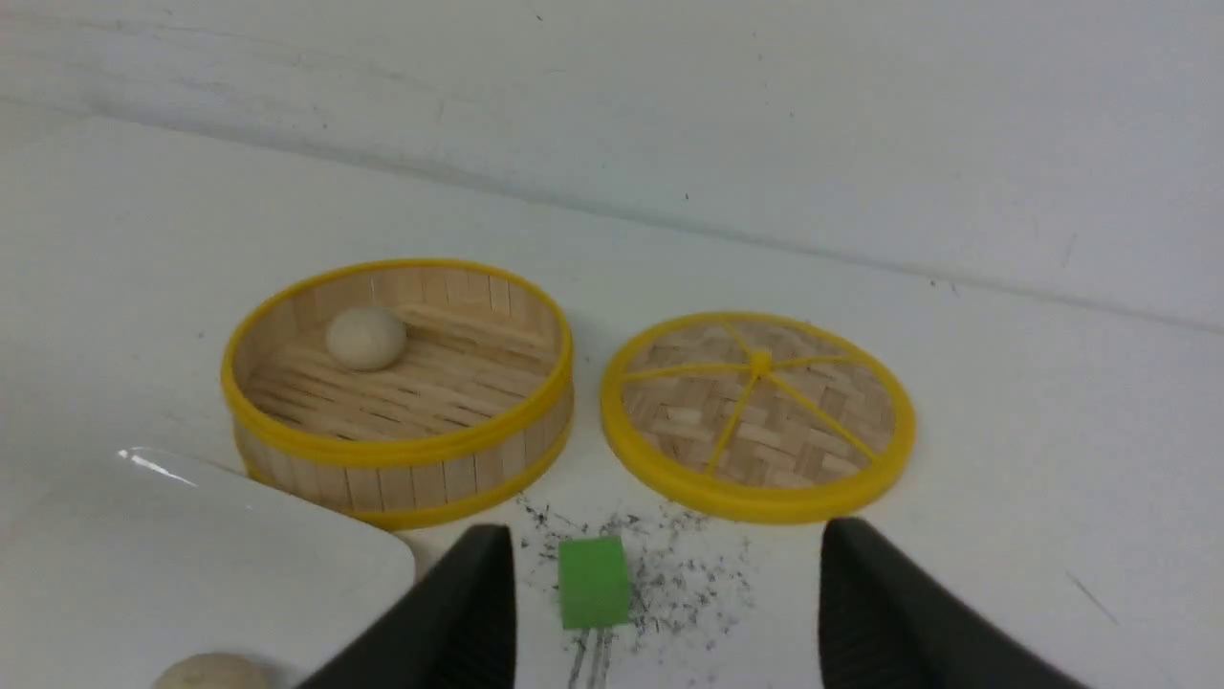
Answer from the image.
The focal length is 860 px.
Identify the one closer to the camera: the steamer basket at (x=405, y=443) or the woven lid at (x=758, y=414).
The steamer basket.
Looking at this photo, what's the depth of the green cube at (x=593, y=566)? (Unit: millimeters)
465 mm.
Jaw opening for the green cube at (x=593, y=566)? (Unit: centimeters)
3.6 cm.
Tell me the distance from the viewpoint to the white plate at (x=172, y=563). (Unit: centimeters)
48.8 cm.
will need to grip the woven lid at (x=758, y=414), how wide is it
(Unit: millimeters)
213 mm.
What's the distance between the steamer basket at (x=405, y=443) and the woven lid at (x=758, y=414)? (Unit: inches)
9.0 in.
